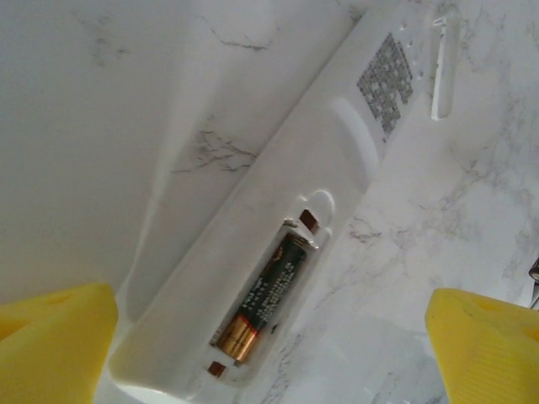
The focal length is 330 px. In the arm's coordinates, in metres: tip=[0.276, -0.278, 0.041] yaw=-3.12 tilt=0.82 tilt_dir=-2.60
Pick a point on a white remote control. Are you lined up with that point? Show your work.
White remote control: pixel (278, 210)
Spot straight below the gripper: (249, 292)
Offset right in the picture: about 0.012 m
Offset up in the picture: about 0.025 m
Picture right, in the arm's axes = (cos(yaw), sin(yaw)) = (cos(-3.12), sin(-3.12)) = (-1.000, -0.022)
Picture up, in the arm's axes = (-sin(yaw), cos(yaw)) = (0.022, -1.000)
Move = offset right * picture right + offset up * picture up = 0.012 * (-1.000, -0.022) + 0.025 * (0.022, -1.000) = (-0.011, -0.025) m
Goal = tip + move = (0.276, -0.278) + (-0.011, -0.025) = (0.265, -0.303) m
Distance to move = sqrt((-0.011)^2 + (-0.025)^2) = 0.027 m
Lined up (within 0.02 m)? 0.027 >= 0.02, so no
